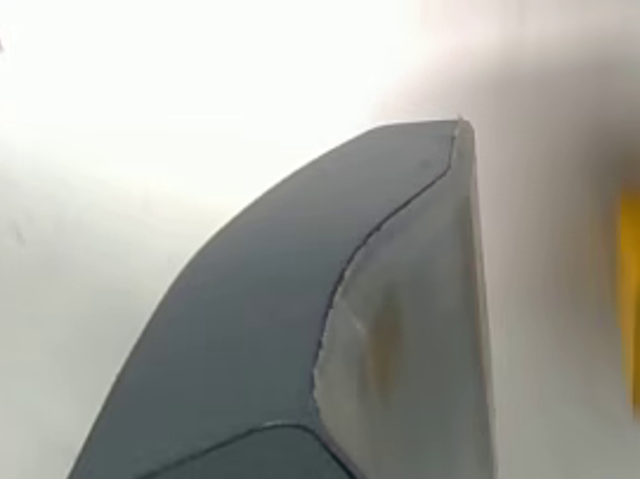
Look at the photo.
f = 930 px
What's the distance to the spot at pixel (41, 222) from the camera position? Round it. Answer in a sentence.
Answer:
The spot at pixel (41, 222) has a depth from the camera of 26 centimeters.
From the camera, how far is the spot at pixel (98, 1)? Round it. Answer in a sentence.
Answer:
The depth of the spot at pixel (98, 1) is 22 centimeters.
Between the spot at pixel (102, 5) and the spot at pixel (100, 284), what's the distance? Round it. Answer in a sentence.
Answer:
Going straight from the spot at pixel (102, 5) to the spot at pixel (100, 284) covers 8 centimeters.
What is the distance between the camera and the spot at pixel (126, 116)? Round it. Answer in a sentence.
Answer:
The distance from the camera to the spot at pixel (126, 116) is 24 centimeters.
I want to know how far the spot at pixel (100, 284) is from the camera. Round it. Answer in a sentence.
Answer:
The distance from the camera to the spot at pixel (100, 284) is 27 centimeters.
